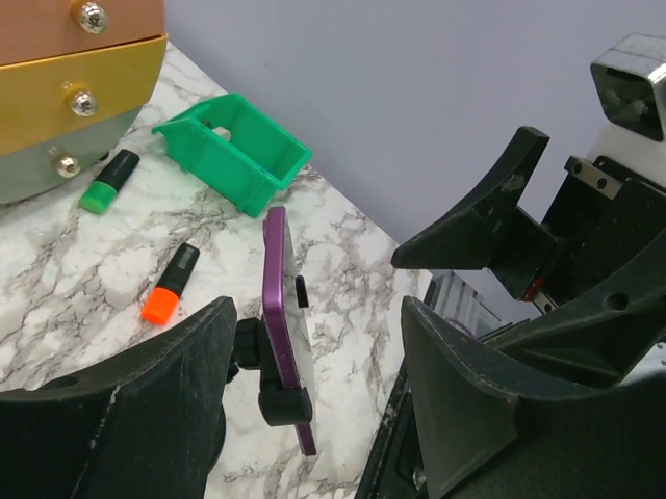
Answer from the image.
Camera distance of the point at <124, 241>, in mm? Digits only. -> 439
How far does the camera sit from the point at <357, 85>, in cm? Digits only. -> 65.8
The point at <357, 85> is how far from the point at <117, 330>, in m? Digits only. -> 0.503
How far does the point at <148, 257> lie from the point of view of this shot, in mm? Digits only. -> 445
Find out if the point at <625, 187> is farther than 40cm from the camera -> No
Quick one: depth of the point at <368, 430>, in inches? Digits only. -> 18.8
